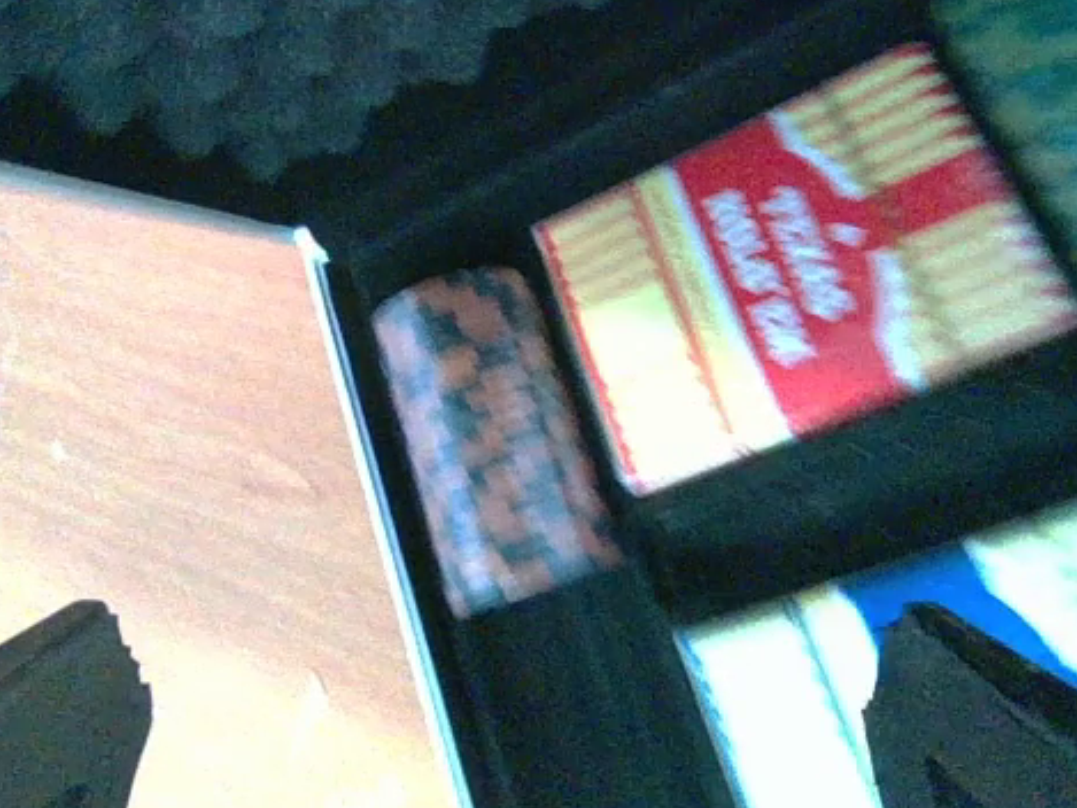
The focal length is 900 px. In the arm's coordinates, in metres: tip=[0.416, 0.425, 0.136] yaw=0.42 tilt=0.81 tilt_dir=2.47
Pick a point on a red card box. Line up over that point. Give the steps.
Red card box: pixel (811, 299)
Where the gripper would land: (716, 607)
Gap right in the image ≈ 0.023 m
Gap up in the image ≈ 0.062 m
Image right, in the arm's axes = (cos(yaw), sin(yaw)) = (cos(0.42), sin(0.42)) = (0.913, 0.408)
Image up, in the arm's axes = (-sin(yaw), cos(yaw)) = (-0.408, 0.913)
Move = gap right × image right + gap up × image up = 0.023 × (0.913, 0.408) + 0.062 × (-0.408, 0.913) = (-0.004, 0.066) m
Goal = tip + move = (0.416, 0.425) + (-0.004, 0.066) = (0.412, 0.491) m
Length of the move = √((-0.004)² + 0.066²) = 0.066 m
Lined up already (within 0.02 m)? 0.066 ≥ 0.02, so no
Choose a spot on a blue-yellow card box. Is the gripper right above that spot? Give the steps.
Blue-yellow card box: pixel (1041, 632)
Where the gripper would land: (716, 607)
Gap right in the image ≈ 0.058 m
Gap up in the image ≈ -0.003 m
Image right, in the arm's axes = (cos(yaw), sin(yaw)) = (cos(0.42), sin(0.42)) = (0.913, 0.408)
Image up, in the arm's axes = (-sin(yaw), cos(yaw)) = (-0.408, 0.913)
Move = gap right × image right + gap up × image up = 0.058 × (0.913, 0.408) + (-0.003) × (-0.408, 0.913) = (0.054, 0.021) m
Goal = tip + move = (0.416, 0.425) + (0.054, 0.021) = (0.470, 0.446) m
Length of the move = √(0.054² + 0.021²) = 0.058 m
Lined up (within 0.02 m)? 0.058 ≥ 0.02, so no
